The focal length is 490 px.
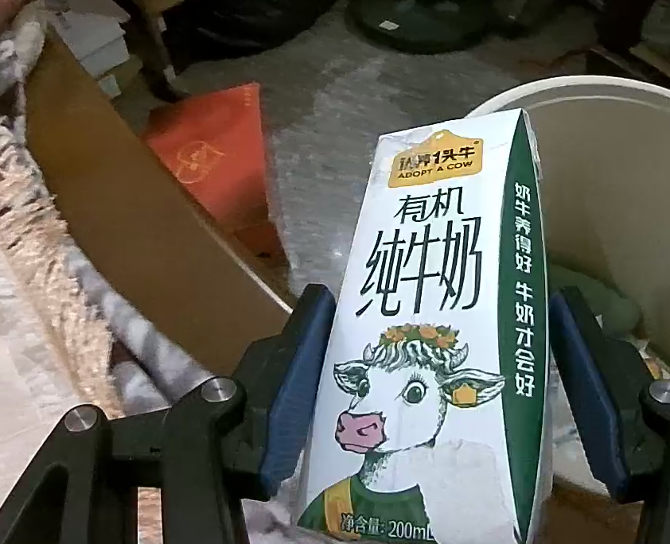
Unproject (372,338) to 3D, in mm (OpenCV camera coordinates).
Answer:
(8, 14, 106)

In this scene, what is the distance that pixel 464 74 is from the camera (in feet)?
3.088

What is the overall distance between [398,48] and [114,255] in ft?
3.052

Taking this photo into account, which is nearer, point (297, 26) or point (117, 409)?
point (117, 409)

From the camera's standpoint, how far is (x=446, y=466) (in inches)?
3.33

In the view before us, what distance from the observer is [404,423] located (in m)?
0.093

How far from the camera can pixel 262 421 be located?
8.1 centimetres

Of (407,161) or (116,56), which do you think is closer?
(407,161)

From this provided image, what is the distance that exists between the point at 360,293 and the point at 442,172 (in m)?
0.037

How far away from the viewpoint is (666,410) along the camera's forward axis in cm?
6.5

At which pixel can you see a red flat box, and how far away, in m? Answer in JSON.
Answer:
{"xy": [211, 155], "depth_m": 0.738}

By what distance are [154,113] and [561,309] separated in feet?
2.764

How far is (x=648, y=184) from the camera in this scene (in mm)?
310

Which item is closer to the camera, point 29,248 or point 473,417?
point 473,417

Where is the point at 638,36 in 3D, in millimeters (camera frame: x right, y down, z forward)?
(588, -452, 746)

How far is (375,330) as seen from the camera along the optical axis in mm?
106

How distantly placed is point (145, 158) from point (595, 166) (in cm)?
31.0

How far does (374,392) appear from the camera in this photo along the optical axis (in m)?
0.100
